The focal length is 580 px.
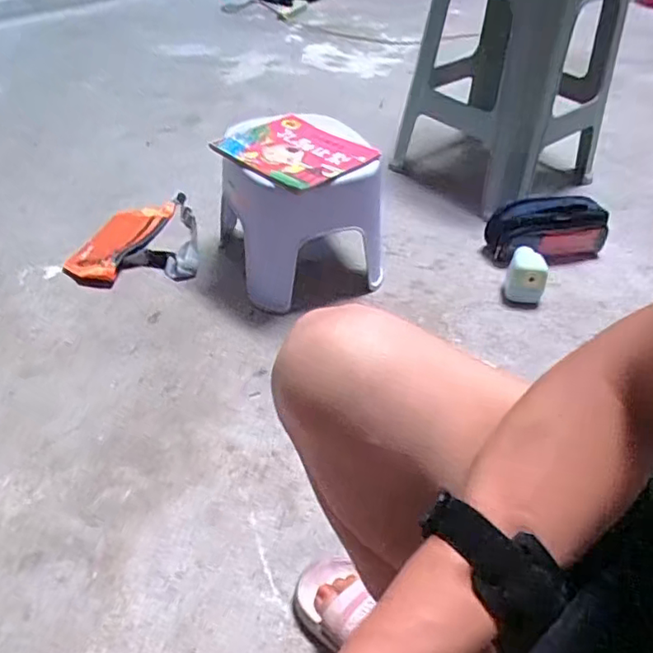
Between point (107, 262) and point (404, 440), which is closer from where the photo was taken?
point (404, 440)

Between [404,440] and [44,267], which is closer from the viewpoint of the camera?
[404,440]

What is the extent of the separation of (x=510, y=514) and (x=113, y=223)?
1051 mm

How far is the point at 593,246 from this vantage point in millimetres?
1114

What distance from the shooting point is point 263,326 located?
3.168 ft

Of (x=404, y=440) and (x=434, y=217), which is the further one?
(x=434, y=217)

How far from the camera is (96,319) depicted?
0.981 meters

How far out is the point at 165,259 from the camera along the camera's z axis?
1.075 metres

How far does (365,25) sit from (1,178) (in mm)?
1775

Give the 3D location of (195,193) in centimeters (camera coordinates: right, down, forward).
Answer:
(-30.2, -30.8, 134.3)

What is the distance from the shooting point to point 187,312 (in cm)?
100.5

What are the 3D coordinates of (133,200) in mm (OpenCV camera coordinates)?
(-441, -288, 1329)

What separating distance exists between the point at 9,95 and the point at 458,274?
4.870ft

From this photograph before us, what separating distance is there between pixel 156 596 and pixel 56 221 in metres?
0.852

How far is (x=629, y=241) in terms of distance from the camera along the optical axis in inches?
44.79

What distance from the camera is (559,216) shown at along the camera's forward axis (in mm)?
1080

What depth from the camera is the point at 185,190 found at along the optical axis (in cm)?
136.9

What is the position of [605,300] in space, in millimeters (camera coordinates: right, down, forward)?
(496, -46, 1033)

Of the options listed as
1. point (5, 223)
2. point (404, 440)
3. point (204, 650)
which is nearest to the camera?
point (404, 440)

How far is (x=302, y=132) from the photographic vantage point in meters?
1.000

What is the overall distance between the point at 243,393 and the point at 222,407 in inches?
1.50

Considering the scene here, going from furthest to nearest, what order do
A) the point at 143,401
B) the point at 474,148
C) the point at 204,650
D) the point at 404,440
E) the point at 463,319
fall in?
the point at 474,148 → the point at 463,319 → the point at 143,401 → the point at 204,650 → the point at 404,440

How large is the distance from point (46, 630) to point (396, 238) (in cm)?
84.8
